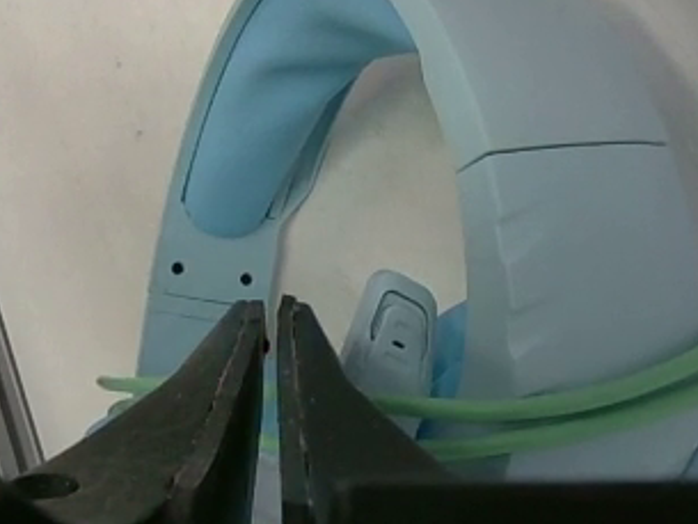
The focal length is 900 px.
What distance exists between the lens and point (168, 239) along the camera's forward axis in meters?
0.275

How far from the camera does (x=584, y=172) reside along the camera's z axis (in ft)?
0.470

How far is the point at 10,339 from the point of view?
42.0 centimetres

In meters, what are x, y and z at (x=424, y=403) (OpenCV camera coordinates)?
(0.012, 0.022, 0.143)

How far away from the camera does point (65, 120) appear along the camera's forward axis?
39.1 cm

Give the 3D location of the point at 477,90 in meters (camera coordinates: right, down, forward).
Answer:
(0.020, -0.027, 0.143)

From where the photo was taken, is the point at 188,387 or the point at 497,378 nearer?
the point at 188,387

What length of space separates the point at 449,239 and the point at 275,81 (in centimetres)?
6.4

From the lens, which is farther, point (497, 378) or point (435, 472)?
point (497, 378)

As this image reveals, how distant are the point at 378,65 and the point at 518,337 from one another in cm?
15.0

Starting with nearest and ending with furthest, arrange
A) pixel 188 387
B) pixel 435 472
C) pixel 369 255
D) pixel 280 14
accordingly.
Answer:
pixel 435 472, pixel 188 387, pixel 280 14, pixel 369 255

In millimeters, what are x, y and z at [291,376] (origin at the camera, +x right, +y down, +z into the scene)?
(-7, 13, 107)

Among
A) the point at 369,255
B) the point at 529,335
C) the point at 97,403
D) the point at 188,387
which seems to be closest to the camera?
the point at 188,387

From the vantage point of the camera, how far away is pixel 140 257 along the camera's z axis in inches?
13.71

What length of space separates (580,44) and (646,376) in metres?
0.058

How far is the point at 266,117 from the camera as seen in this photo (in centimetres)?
24.7

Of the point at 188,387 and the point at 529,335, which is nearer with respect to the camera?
the point at 188,387

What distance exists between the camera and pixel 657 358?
143 mm

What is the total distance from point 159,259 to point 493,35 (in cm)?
15.3

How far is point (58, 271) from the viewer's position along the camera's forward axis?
0.390 meters

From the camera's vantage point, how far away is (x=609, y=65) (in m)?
0.156

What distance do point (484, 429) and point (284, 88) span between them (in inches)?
5.03
